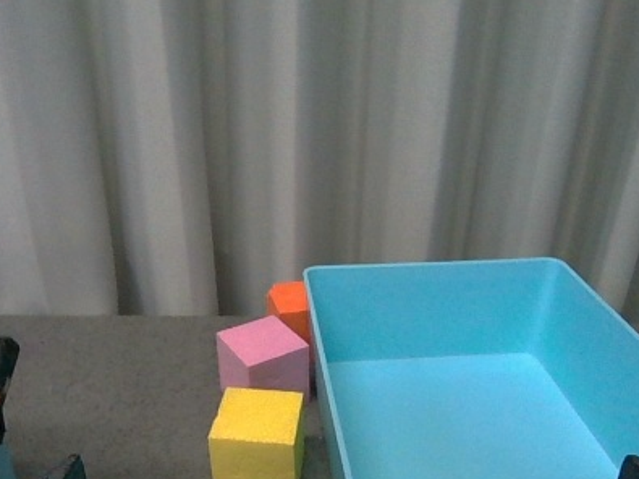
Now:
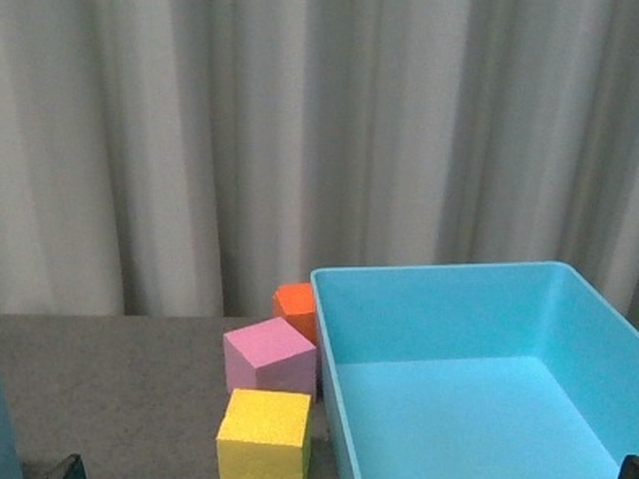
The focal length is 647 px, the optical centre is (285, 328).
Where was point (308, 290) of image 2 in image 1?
[301, 288]
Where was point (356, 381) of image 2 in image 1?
[349, 379]
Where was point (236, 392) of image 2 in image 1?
[229, 390]
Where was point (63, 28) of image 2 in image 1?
[54, 27]
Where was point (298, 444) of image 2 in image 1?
[290, 442]
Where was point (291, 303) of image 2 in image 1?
[285, 301]
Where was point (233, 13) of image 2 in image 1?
[224, 11]
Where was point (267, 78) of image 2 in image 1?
[259, 76]
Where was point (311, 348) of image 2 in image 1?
[304, 346]
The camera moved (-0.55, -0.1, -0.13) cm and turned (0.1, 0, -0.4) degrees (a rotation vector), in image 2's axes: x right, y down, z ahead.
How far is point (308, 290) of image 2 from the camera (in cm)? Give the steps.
Same point in image 1: (301, 288)
Lens distortion: small
With the camera's turn undone = (301, 288) rotated by (-0.1, 0, 0.4) degrees = (301, 289)
Shift in x = 301 − 308 = -7 px, too small to triangulate
Depth ≈ 63.8 cm
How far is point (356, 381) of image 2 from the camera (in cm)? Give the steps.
Same point in image 1: (349, 379)
Lens distortion: small
With the camera's turn undone = (349, 379) rotated by (-0.1, 0, 0.4) degrees = (349, 381)
Shift in x = 349 − 356 = -7 px, too small to triangulate
Depth ≈ 60.8 cm
